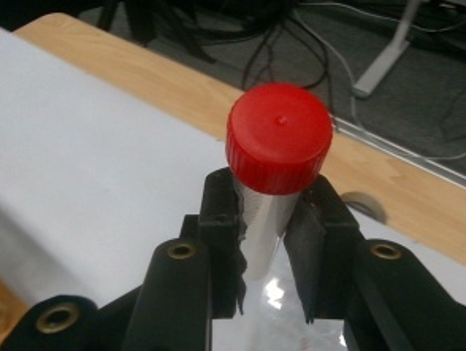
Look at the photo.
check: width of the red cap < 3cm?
yes

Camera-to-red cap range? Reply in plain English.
It's about 5.5cm away.

